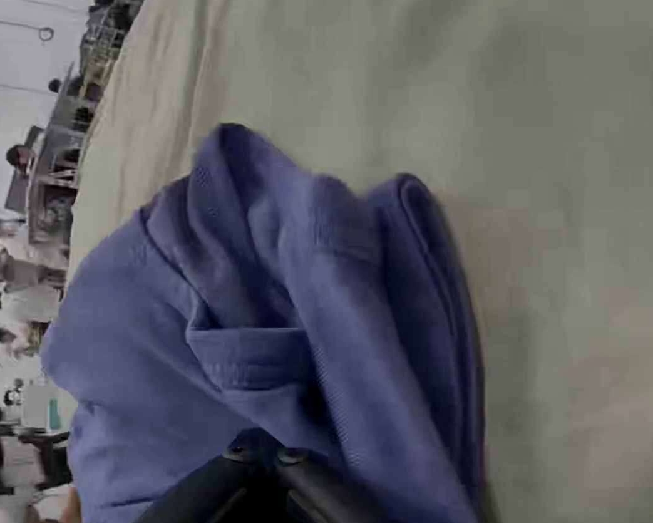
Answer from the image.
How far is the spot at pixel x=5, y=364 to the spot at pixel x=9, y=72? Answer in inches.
roughly 279.3 in
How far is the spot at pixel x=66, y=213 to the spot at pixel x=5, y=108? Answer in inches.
roughly 299.9 in
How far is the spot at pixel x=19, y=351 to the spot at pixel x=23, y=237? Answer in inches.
roughly 94.4 in
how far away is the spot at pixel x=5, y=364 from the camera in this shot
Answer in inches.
Approximately 236.4 in.
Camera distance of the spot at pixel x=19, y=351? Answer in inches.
125.0 in, roughly.
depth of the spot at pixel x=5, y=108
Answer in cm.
Approximately 578.6 cm.
